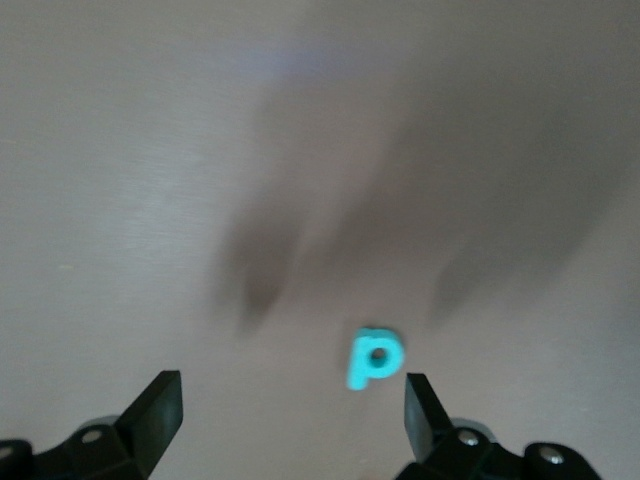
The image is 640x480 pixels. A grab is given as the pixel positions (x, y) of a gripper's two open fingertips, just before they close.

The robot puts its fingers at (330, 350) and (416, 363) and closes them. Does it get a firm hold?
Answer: Yes

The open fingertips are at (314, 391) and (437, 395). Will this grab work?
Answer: No

